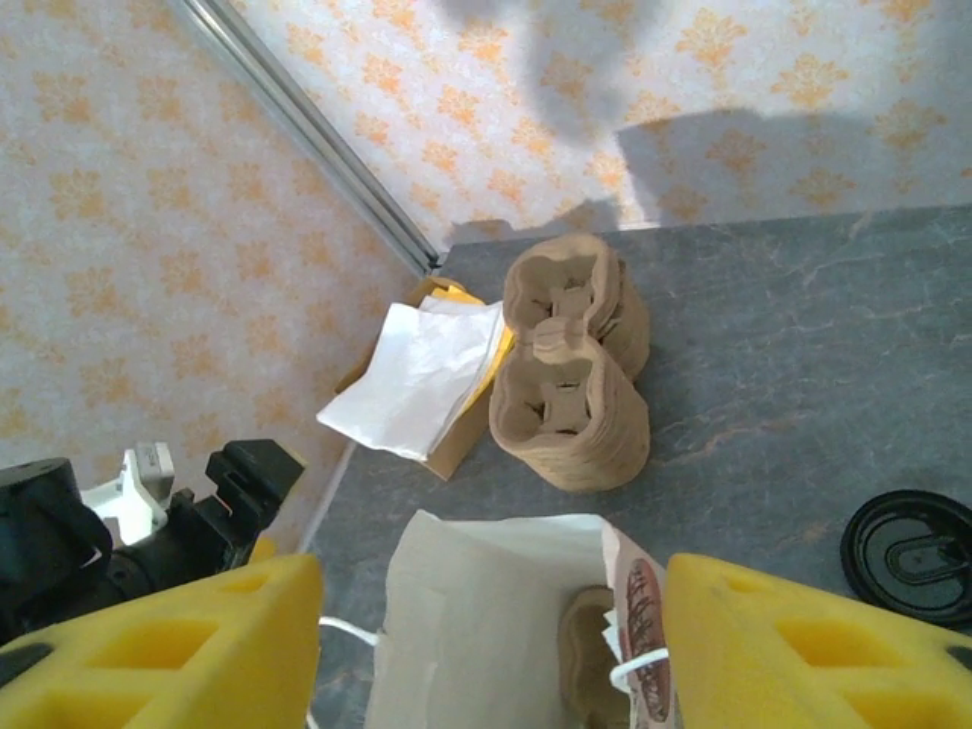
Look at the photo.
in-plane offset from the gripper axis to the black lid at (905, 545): right by 29 centimetres, down by 22 centimetres
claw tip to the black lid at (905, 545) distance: 44 centimetres
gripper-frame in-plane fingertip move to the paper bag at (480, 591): left by 1 centimetre, down by 22 centimetres
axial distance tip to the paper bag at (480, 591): 21 centimetres
